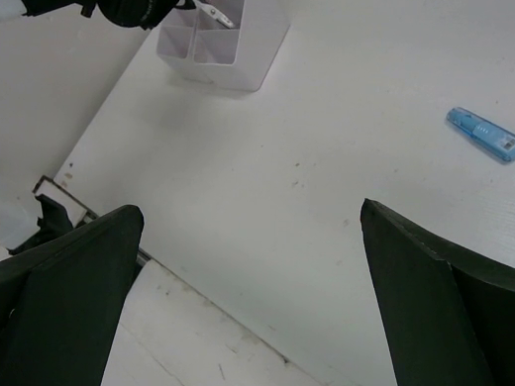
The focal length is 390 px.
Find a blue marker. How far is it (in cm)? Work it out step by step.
Position in the image: (490, 137)
Endpoints: (479, 144), (490, 122)
Size in the image = √((490 - 479)² + (144 - 122)²) = 25 px
Real size ≈ 2.6 cm
Depth = focal length · real size / size in the image = 390 · 2.6 / 25 = 40.6 cm
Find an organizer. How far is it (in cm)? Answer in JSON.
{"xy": [233, 48], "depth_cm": 60.7}
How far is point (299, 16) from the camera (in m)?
0.65
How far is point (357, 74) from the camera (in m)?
0.54
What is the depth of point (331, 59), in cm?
57.2
